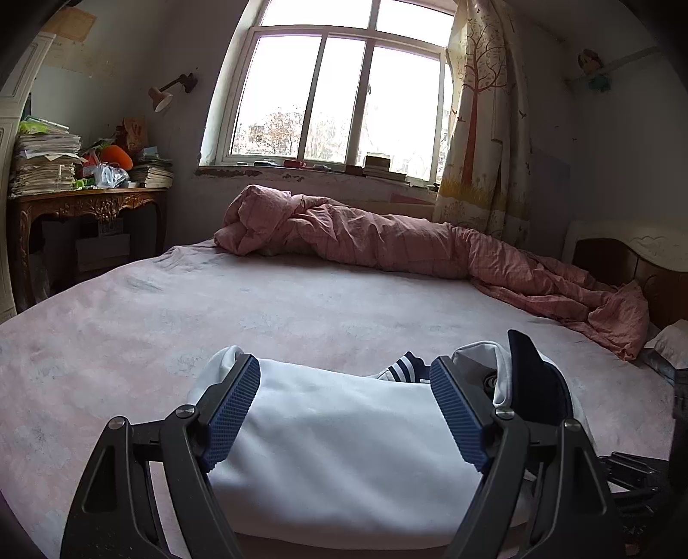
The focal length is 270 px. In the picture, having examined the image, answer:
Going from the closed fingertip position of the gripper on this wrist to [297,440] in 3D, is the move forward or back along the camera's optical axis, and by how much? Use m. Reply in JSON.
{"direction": "forward", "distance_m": 0.024}

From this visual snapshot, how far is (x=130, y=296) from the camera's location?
1.315 feet

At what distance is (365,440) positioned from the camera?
0.17m

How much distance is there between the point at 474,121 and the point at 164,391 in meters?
1.41

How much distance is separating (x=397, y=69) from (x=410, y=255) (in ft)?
3.91

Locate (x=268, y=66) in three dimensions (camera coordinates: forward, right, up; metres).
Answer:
(1.116, -0.434, 1.316)

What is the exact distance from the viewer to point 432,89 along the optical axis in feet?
3.83

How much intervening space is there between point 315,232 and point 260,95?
1.05 meters

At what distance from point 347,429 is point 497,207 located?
1.23 meters

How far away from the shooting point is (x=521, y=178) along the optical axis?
0.99m

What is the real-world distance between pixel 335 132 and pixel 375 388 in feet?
4.55

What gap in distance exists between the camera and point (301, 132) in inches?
48.89

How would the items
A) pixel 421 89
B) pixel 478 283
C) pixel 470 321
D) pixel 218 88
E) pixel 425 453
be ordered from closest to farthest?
pixel 425 453, pixel 470 321, pixel 478 283, pixel 218 88, pixel 421 89

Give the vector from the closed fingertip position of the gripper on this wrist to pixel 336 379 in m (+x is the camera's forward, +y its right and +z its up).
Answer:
(0.102, -0.004, -0.050)

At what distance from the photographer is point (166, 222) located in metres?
1.16

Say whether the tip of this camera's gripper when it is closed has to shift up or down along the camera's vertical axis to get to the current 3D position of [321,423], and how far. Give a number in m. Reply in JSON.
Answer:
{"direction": "down", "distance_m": 0.064}

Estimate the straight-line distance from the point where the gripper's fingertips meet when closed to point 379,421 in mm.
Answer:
97

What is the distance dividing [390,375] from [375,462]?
0.16 m

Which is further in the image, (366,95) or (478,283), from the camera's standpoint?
(366,95)

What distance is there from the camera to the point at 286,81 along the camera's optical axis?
1151 mm

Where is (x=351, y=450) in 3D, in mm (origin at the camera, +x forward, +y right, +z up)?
(159, 7, -114)

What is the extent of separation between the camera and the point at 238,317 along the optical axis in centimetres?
42.5

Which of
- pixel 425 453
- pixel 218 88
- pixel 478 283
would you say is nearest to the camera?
pixel 425 453

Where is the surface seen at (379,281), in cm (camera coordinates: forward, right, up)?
(79.1, 11.3, 1.8)

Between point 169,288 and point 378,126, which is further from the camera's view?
point 378,126

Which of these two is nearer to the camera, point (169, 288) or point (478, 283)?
point (169, 288)

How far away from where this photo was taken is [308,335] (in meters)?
0.42
